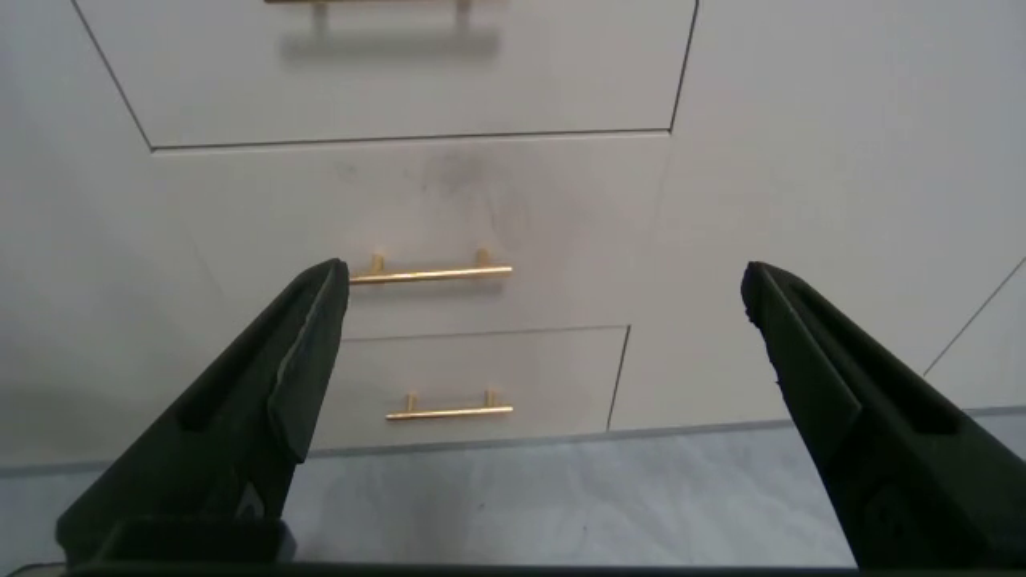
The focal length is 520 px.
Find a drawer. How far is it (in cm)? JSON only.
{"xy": [241, 71], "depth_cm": 33.4}
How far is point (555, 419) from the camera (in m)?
0.643
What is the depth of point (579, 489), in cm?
72.3
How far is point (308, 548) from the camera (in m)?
0.684
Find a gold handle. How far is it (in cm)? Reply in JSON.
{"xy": [492, 409], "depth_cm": 58.3}
